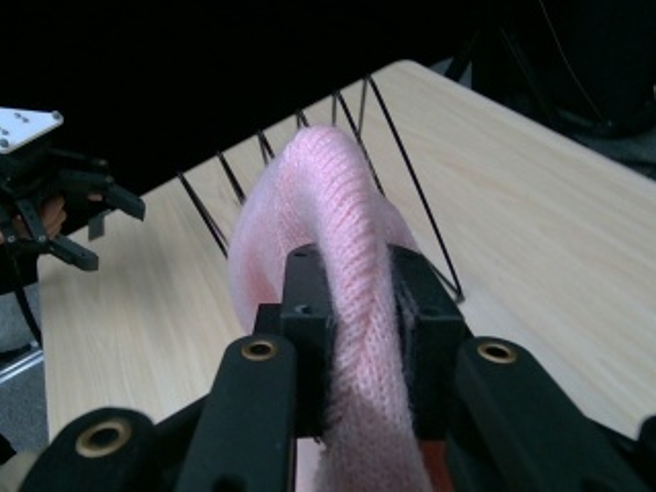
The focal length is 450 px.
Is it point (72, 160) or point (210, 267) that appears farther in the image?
point (210, 267)

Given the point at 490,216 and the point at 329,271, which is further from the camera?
the point at 490,216

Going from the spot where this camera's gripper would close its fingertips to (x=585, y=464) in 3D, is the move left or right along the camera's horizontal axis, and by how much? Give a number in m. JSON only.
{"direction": "right", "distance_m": 0.025}

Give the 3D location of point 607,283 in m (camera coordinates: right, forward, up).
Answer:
(0.229, 0.375, -0.031)

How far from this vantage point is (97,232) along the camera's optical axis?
571mm

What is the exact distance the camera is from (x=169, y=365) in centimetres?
41.3

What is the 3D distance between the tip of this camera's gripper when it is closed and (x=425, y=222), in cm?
36.0

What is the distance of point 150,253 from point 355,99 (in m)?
0.350

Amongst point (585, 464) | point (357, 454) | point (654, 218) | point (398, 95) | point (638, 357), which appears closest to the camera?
point (585, 464)

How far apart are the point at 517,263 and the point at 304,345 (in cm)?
37.2

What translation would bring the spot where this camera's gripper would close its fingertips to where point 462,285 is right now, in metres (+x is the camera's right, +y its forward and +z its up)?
(0.116, 0.290, -0.029)

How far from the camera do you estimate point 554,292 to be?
381mm

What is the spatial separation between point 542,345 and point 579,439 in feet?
1.093

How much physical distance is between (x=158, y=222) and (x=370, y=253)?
20.42 inches

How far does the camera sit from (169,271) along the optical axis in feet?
1.621

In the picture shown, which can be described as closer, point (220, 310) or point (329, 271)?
point (329, 271)

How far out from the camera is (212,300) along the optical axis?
1.483 ft

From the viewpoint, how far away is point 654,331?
1.123ft

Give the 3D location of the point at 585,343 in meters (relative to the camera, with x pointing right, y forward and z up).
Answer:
(0.195, 0.347, -0.074)

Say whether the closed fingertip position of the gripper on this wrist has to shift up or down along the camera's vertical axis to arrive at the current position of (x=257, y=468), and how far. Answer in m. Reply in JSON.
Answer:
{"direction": "down", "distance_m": 0.018}

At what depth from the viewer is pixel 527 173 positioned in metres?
0.473

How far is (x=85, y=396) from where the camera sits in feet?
1.349

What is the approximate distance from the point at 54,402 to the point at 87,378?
0.118 feet

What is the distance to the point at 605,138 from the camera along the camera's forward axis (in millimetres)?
1425

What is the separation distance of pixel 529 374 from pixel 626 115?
1.562 metres

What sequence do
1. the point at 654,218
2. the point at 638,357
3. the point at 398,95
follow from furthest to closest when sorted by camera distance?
the point at 398,95 > the point at 654,218 > the point at 638,357

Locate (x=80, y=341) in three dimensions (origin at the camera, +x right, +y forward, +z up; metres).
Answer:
(-0.261, 0.457, -0.101)
